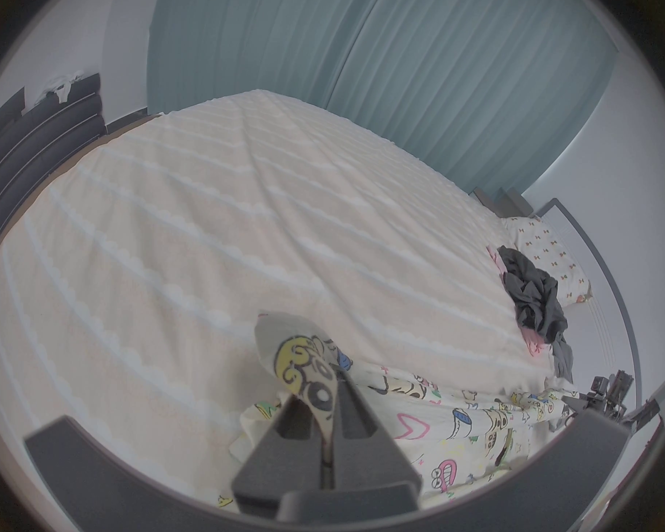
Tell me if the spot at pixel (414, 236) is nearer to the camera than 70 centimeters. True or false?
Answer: true
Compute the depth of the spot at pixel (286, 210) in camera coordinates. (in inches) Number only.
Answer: 10.6
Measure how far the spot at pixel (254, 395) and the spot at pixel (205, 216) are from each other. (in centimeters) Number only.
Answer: 21.7
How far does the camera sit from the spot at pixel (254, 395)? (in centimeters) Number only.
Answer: 13.5
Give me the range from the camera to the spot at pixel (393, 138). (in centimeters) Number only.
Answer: 111.2
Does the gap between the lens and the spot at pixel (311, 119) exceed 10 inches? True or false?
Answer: true
